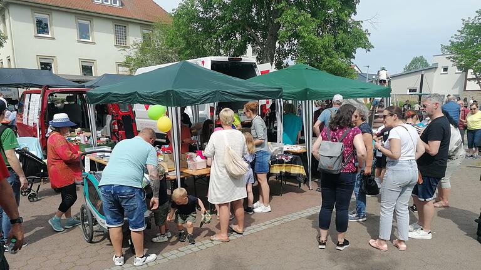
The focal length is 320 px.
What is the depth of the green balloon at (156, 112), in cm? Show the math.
Opposite edges: (147, 111), (166, 111)
Actual span: about 37.3 cm
Apparent span = 166 - 147 = 19 px
Depth = focal length * actual span / apparent span = 320 * 37.3 / 19 = 628.2 cm
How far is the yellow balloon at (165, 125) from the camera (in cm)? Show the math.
Opposite edges: (164, 115), (164, 132)
Actual span: about 27.7 cm
Apparent span = 132 - 115 = 17 px
Depth = focal length * actual span / apparent span = 320 * 27.7 / 17 = 521.4 cm
